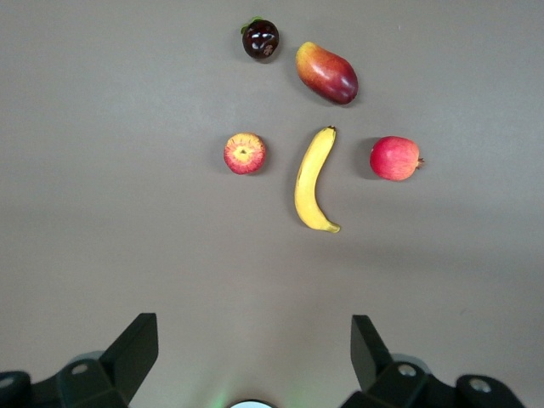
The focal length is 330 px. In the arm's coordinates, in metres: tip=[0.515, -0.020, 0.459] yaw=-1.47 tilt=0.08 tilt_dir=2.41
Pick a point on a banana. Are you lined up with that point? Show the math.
Banana: at (308, 210)
Where the gripper would land: (284, 204)
Gap right in the picture ≈ 0.045 m
Gap up in the picture ≈ -0.005 m
Picture right, in the arm's axes = (cos(yaw), sin(yaw)) = (cos(-1.47), sin(-1.47)) = (0.101, -0.995)
Picture up, in the arm's axes = (-sin(yaw), cos(yaw)) = (0.995, 0.101)
Move = gap right × picture right + gap up × picture up = 0.045 × (0.101, -0.995) + (-0.005) × (0.995, 0.101) = (0.000, -0.045) m
New position = tip + move = (0.515, -0.020) + (0.000, -0.045) = (0.515, -0.065) m
Length of the move = √(0.000² + (-0.045)²) = 0.045 m
Lined up (within 0.02 m)? 0.045 ≥ 0.02, so no
